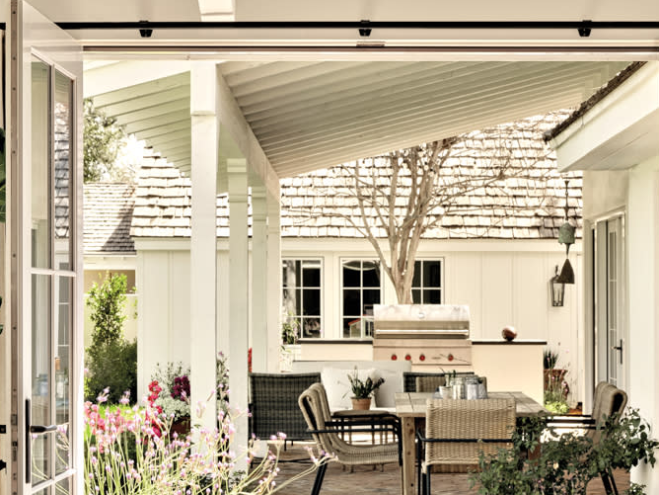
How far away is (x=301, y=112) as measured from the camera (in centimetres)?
893

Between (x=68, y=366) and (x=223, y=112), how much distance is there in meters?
3.27

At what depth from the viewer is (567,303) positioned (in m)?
17.4

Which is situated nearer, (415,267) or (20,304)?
(20,304)

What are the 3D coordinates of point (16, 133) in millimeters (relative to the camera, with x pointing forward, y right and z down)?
(3643, -924, -334)

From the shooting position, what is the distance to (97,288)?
14.5 meters

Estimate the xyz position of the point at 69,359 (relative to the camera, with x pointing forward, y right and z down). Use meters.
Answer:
(4.28, -0.91, 0.39)

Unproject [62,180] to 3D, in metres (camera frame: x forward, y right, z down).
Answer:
(4.14, -0.89, -0.22)

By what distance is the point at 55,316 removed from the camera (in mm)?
4106

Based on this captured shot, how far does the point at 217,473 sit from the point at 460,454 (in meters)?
2.14

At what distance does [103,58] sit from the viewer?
4692mm

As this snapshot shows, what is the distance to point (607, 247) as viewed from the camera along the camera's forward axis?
10.5 metres

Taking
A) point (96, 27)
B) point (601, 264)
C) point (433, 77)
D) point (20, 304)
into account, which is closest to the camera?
point (20, 304)

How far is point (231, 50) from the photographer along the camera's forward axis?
450cm

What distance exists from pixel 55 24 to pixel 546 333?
45.4ft

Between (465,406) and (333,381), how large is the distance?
4090 mm

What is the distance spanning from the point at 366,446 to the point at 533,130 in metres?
9.15

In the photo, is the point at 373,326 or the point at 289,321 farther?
the point at 289,321

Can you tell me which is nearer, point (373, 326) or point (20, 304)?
point (20, 304)

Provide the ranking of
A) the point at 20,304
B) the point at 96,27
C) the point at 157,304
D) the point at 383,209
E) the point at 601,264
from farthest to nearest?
the point at 383,209 > the point at 157,304 > the point at 601,264 > the point at 96,27 > the point at 20,304

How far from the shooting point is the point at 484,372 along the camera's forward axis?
14616 mm

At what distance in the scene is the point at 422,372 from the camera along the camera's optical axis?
12.4 metres

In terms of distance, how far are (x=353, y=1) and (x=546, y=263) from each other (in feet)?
44.2
